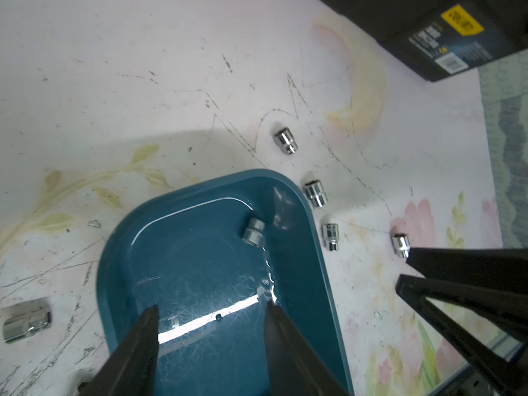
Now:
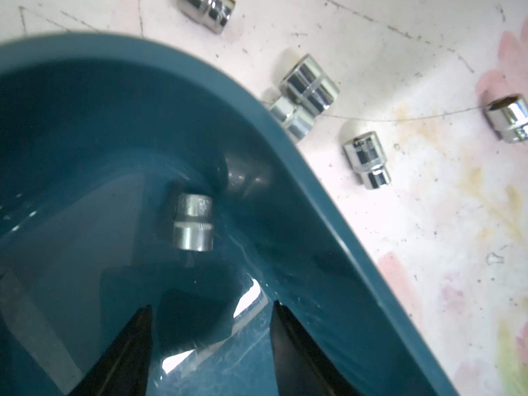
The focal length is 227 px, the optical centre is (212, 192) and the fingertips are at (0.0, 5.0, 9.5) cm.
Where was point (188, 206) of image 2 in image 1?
[255, 223]
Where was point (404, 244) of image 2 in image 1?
[336, 286]
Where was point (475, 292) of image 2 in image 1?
[364, 328]
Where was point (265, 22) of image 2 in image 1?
[305, 156]
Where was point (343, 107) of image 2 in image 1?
[327, 207]
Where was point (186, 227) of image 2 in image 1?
[252, 231]
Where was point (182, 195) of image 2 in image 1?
[253, 218]
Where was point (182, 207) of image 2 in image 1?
[252, 223]
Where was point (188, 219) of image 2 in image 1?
[254, 229]
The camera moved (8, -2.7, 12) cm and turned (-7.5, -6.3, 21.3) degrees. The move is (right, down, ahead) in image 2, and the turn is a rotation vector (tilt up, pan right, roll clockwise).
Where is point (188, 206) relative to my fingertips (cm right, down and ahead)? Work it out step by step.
Same point in image 1: (255, 223)
Lens distortion: small
With the camera's turn undone = (255, 223) rotated by (7.5, 6.3, -21.3) degrees = (284, 171)
Parallax in x = 284 − 188 = 96 px
Pixels from centre = 284 − 212 = 72 px
Depth = (focal length × move right − pixels from centre × move ahead) / parallax = (227 × 8 − 72 × 12) / 96 = (1816 − 864) / 96 = 952 / 96 = 9.9 cm
Right of the camera = (x − centre x) × depth / focal length = (188 − 212) × 9.9 / 227 = -1.0 cm
Down from the camera = (y − centre y) × depth / focal length = (206 − 192) × 9.9 / 227 = 0.6 cm
From the fingertips = (right, down, depth) − fingertips = (-1.0, 0.6, 9.9) − (0.0, 5.0, 9.5) = (-1.0, -4.4, 0.4) cm
Is that point where the fingertips would close? no
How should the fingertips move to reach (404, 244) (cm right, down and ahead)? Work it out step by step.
Same point in image 1: (336, 286)
Lens distortion: small, but non-square pixels can throw off triangulation
Estimated depth ≈ 14.8 cm
Right of the camera ≈ 12.6 cm
Down from the camera ≈ 3.2 cm
From the fingertips = (right, down, depth) − fingertips = (12.6, 3.2, 14.8) − (0.0, 5.0, 9.5) = (12.6, -1.8, 5.3) cm
Is that point where the fingertips would close? no
